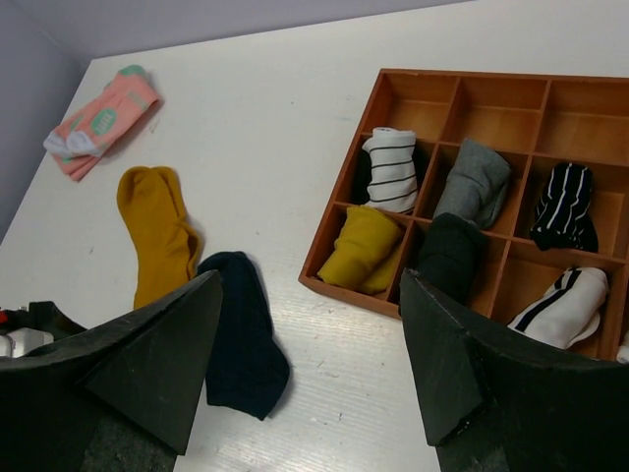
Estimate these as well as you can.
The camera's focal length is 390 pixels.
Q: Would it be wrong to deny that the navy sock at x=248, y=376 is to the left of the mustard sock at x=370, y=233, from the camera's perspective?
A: yes
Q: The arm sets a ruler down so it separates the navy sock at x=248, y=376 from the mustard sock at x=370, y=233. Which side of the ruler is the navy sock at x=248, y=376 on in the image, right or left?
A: left
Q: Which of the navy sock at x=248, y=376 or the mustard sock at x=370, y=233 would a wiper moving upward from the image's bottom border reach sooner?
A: the navy sock
